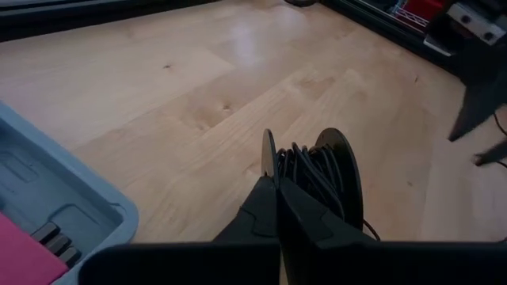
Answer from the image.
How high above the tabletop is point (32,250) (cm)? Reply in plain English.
Its height is 2 cm.

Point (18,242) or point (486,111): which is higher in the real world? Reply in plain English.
It's point (486,111).

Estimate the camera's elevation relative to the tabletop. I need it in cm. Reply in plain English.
The camera is at 15 cm.

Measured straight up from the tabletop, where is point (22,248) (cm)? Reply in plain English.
Its height is 2 cm.

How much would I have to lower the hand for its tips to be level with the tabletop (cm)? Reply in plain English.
I'd estimate 6 cm.

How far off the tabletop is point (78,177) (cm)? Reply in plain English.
It's 3 cm up.

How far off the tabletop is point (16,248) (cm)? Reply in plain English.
It's 2 cm up.

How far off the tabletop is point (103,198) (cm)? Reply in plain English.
Its height is 3 cm.

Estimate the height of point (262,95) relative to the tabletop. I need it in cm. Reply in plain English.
It's 0 cm up.

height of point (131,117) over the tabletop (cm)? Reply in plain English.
Its height is 0 cm.

